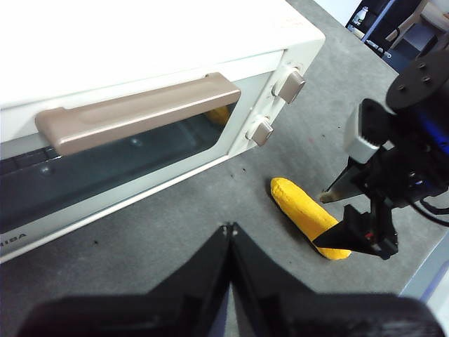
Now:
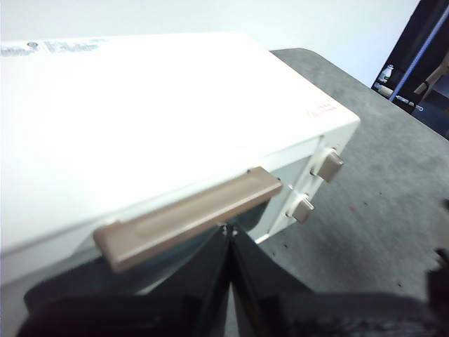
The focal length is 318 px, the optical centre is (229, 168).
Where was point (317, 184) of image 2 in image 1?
[278, 106]
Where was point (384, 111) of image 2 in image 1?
[353, 50]
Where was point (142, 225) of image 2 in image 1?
[88, 113]
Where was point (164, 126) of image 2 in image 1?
[115, 18]
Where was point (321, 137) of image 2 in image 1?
[285, 51]
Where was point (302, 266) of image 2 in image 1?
[257, 188]
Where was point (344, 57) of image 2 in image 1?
out of view
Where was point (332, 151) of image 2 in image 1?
[295, 70]
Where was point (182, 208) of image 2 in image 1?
[132, 101]
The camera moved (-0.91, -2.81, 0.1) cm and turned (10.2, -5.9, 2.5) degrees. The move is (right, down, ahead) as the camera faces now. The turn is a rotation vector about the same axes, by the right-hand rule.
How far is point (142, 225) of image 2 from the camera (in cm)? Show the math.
In image 1: (88, 113)
Lens distortion: small
Corrected for the turn = (88, 113) rotated by (-10.2, 5.9, -2.5) degrees = (126, 176)
Parallax in y = 176 - 225 = -49 px
Pixels from centre = 176 - 168 = 8 px
Depth = (focal length * move down - pixels from centre * move ahead) / parallax = (318 * (-2.81) - 8 * 0.1) / (-49) = (-893.58 - 0.8) / (-49) = -894.38 / (-49) = 18.3 cm
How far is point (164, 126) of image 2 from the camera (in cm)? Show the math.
In image 1: (115, 18)
Lens distortion: small
Corrected for the turn = (115, 18) rotated by (-10.2, 5.9, -2.5) degrees = (152, 90)
Parallax in y = 90 - 126 = -36 px
Pixels from centre = 90 - 168 = -78 px
Depth = (focal length * move down - pixels from centre * move ahead) / parallax = (318 * (-2.81) - (-78) * 0.1) / (-36) = (-893.58 - (-7.8)) / (-36) = -885.78 / (-36) = 24.6 cm
